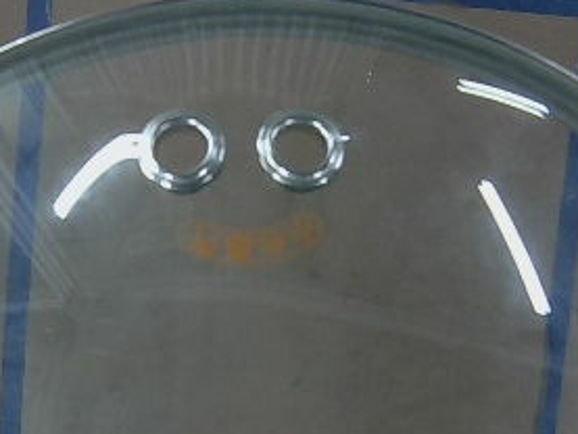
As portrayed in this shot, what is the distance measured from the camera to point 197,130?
216 mm

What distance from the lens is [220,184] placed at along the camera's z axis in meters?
0.238

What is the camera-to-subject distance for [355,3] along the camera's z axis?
196mm

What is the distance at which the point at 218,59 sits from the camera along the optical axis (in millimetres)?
202

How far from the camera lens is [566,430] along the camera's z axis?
1.382 feet

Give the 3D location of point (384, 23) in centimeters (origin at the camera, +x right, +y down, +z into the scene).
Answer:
(1.9, -3.8, 19.8)

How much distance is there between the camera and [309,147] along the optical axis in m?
0.226

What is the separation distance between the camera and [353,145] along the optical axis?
223mm

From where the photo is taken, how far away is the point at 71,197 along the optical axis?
0.734ft

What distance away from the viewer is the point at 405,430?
38.3 cm
